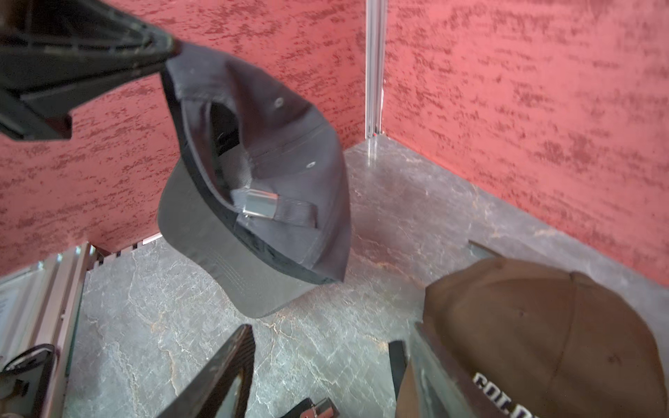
Q1. What's the left-right and up-down distance between where the gripper is pointing and the brown cap?
A) 7 inches to the left, then 3 inches down B) 7 inches to the left, then 3 inches up C) 7 inches to the right, then 3 inches up D) 7 inches to the right, then 3 inches down
A1. D

Q2. Measured only along the gripper's pointing direction, how far away from the fingertips is the brown cap?
A) 5 inches B) 2 inches
A2. B

